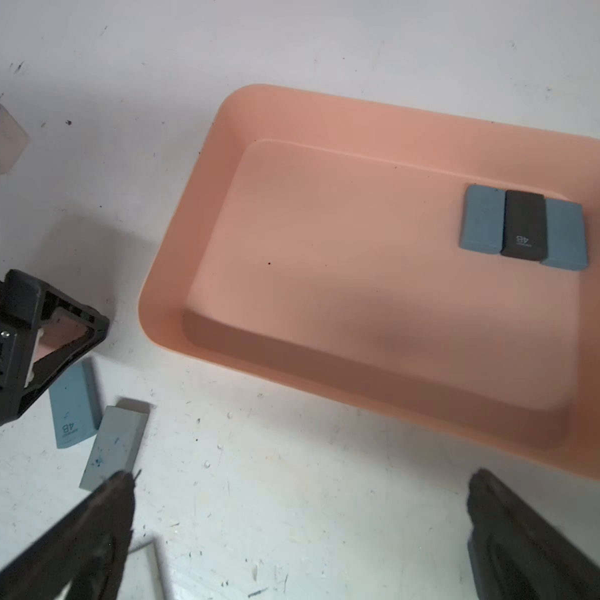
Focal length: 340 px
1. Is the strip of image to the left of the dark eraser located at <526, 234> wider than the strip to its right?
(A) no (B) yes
(B)
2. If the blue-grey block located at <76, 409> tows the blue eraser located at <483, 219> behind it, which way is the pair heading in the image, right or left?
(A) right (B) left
(B)
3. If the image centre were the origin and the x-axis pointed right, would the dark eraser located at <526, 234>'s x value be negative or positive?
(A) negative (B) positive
(B)
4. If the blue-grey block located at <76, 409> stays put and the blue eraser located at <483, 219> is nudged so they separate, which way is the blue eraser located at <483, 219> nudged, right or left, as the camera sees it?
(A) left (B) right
(B)
